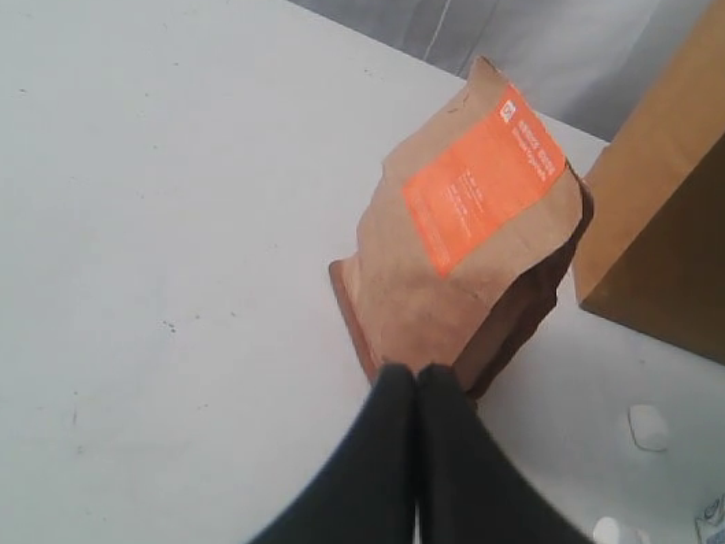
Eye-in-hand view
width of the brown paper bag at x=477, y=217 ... 124 mm
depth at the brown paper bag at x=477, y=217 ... 335 mm
